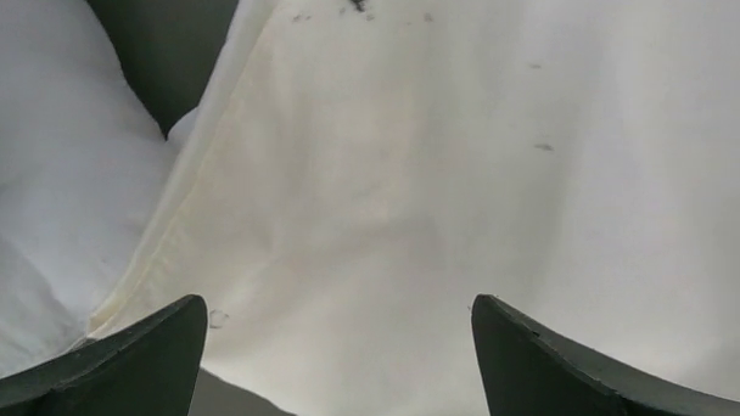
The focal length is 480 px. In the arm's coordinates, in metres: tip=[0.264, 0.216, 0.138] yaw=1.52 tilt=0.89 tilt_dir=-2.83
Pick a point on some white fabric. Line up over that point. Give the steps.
White fabric: at (67, 162)
Where the gripper would land: (430, 264)
Error right in the picture ≈ -0.159 m
Error up in the picture ≈ 0.052 m
Picture right, in the arm's axes = (cos(yaw), sin(yaw)) = (cos(1.52), sin(1.52)) = (0.051, 0.999)
Picture up, in the arm's axes = (-sin(yaw), cos(yaw)) = (-0.999, 0.051)
Move = error right × picture right + error up × picture up = -0.159 × (0.051, 0.999) + 0.052 × (-0.999, 0.051) = (-0.060, -0.156) m
Target = tip + move = (0.264, 0.216) + (-0.060, -0.156) = (0.204, 0.060) m
Distance to move = √((-0.060)² + (-0.156)²) = 0.167 m
Already lined up (within 0.02 m)? 0.167 ≥ 0.02, so no
